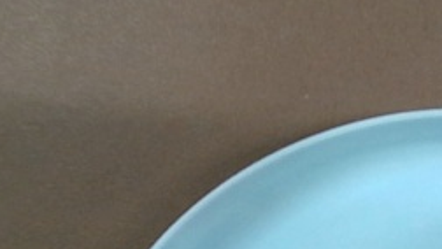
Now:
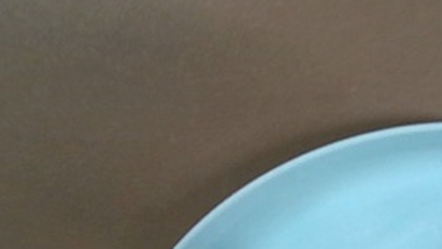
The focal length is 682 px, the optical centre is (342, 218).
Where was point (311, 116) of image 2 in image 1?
[267, 127]
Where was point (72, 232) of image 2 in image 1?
out of view
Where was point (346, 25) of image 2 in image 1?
[294, 29]
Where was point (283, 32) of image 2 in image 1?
[230, 42]
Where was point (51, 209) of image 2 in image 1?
out of view
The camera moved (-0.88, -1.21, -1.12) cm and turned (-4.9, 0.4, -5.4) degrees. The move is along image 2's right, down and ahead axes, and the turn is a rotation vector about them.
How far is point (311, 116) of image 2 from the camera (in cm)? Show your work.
In image 1: (267, 127)
Lens distortion: small
With the camera's turn undone = (267, 127) rotated by (4.9, -0.4, 5.4) degrees = (273, 60)
Parallax in y = 60 - 116 = -56 px
Pixels from centre = 60 - 218 = -158 px
Depth = (focal length · move down - pixels from centre · move ahead) / parallax = (682 · (-1.21) - (-158) · (-1.12)) / (-56) = (-825.22 - 176.96) / (-56) = -1002.18 / (-56) = 17.9 cm
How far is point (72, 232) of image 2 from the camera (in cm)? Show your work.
In image 1: out of view, so can't triangulate
Depth by eye ≈ 18.6 cm
